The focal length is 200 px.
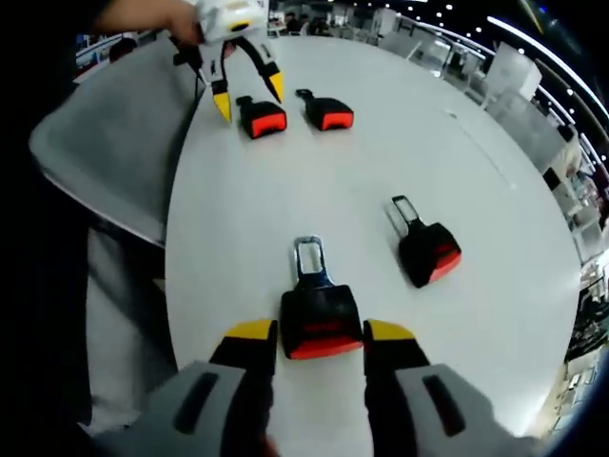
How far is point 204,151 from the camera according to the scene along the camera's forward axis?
0.697ft

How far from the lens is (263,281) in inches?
5.71

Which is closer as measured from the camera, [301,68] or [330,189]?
[330,189]

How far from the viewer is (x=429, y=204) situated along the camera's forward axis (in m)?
0.20

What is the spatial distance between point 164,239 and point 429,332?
10.18 inches

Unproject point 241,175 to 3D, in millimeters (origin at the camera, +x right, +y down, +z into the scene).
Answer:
(-72, -59, 194)

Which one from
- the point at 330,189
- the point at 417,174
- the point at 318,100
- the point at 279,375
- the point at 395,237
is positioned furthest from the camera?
the point at 318,100

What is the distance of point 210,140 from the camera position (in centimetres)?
22.4

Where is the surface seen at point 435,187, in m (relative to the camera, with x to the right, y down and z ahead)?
(0.155, -0.057, 0.211)

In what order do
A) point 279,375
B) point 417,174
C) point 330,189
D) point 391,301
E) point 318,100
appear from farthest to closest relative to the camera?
point 318,100 → point 417,174 → point 330,189 → point 391,301 → point 279,375

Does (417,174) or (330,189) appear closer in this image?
(330,189)

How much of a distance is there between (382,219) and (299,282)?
0.10 meters

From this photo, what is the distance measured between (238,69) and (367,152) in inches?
19.85

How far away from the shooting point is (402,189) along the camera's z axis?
20.2cm

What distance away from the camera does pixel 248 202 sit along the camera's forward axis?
17.8cm

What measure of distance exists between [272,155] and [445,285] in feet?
0.73

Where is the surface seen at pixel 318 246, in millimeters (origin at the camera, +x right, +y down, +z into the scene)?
(6, 11, 162)

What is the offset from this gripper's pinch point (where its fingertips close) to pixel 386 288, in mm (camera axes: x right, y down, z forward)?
(57, -17, 23)

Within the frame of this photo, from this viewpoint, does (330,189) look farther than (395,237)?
Yes

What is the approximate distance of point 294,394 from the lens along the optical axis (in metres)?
0.11

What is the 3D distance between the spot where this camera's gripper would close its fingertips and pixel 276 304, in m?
0.03

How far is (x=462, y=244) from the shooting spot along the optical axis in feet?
0.57

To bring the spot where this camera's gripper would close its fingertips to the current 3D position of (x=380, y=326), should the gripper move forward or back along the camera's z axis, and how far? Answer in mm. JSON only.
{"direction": "back", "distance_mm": 32}

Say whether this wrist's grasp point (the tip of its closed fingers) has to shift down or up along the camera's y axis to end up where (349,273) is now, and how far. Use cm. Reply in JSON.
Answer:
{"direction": "up", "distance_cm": 3.0}

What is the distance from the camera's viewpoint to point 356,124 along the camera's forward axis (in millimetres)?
260

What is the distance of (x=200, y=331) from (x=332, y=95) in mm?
399

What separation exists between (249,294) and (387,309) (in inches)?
4.17
